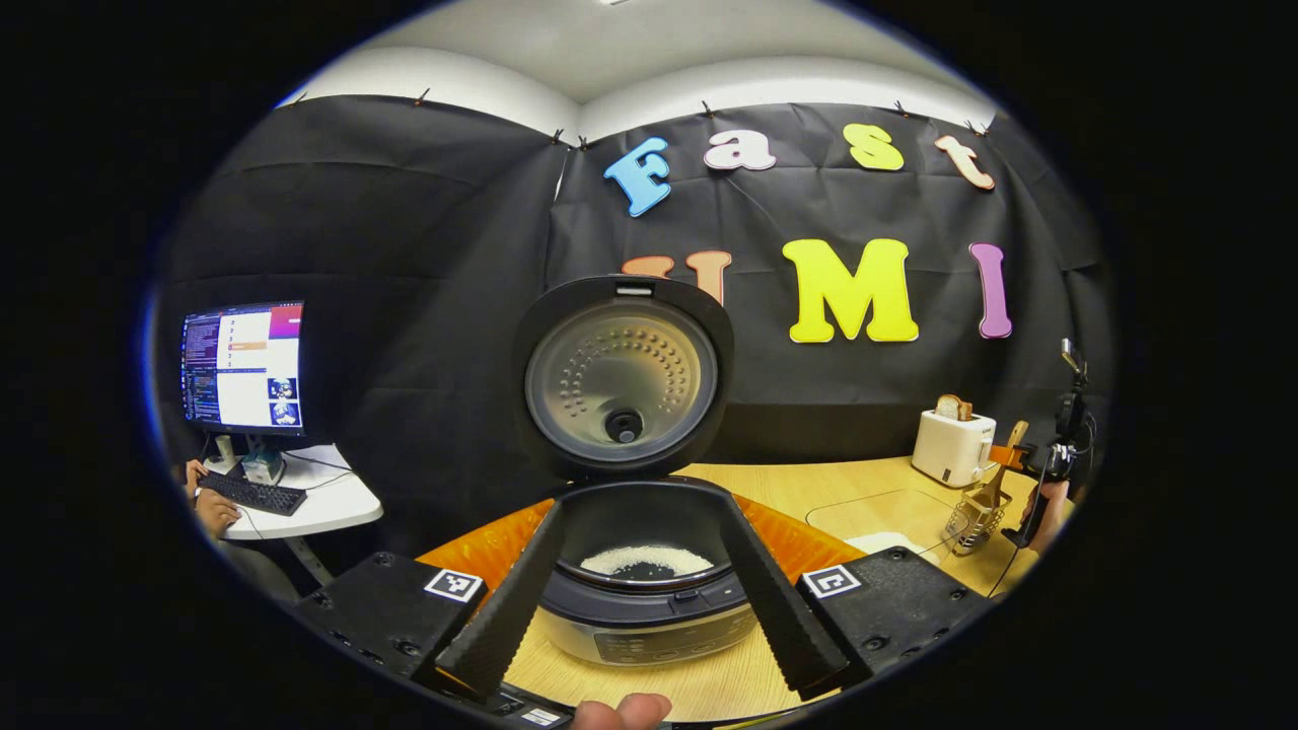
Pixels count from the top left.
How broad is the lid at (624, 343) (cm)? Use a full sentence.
The lid at (624, 343) measures 20.8cm across.
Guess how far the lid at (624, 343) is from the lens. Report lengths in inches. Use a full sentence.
Seen from the camera, the lid at (624, 343) lies at a depth of 11.5in.
